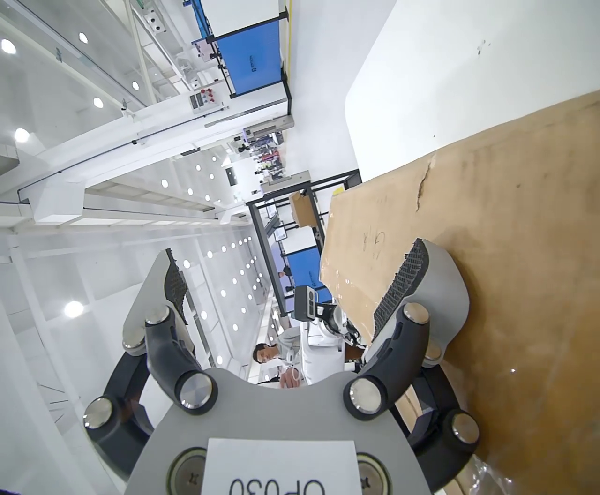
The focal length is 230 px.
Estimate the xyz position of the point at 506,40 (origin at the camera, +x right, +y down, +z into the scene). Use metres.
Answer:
(0.188, -0.170, 0.160)

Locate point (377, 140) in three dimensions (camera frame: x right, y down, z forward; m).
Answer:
(0.186, -0.207, 0.459)

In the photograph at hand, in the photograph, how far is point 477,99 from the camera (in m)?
0.211

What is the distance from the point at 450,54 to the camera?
0.222 meters

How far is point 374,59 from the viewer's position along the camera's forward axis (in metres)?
0.363

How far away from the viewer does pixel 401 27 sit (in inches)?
10.76

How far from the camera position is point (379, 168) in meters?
0.490

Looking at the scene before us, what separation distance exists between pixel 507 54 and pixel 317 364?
2.175 ft

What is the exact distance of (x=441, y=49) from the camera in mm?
230

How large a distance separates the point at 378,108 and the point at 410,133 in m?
0.108

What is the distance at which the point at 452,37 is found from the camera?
21.1cm

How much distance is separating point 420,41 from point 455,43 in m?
0.060

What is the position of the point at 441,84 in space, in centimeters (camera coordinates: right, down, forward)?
(18.5, -18.7, 24.9)

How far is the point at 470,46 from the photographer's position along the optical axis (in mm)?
195

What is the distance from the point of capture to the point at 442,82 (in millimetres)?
247
